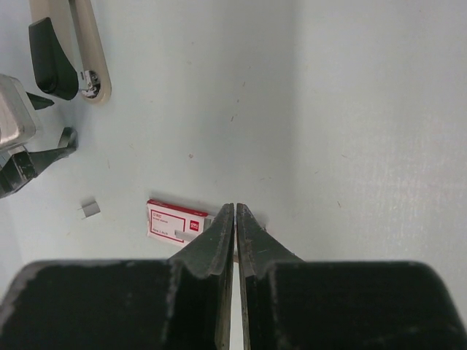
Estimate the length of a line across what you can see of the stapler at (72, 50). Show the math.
Physical size ≈ 6.5 cm
Opposite edges: (31, 56), (101, 46)
Size in the image = √((101 − 31)² + (56 − 46)²) = 71 px
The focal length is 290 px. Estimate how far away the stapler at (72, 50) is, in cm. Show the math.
Distance from the camera = focal length × physical size / size in the image = 290 × 6.5 / 71 = 26.5 cm
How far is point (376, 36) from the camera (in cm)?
20.6
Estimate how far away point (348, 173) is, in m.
0.23
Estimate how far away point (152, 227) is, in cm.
30.5
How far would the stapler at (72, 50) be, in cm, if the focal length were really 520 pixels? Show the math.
Distance from the camera = focal length × physical size / size in the image = 520 × 6.5 / 71 = 47.6 cm
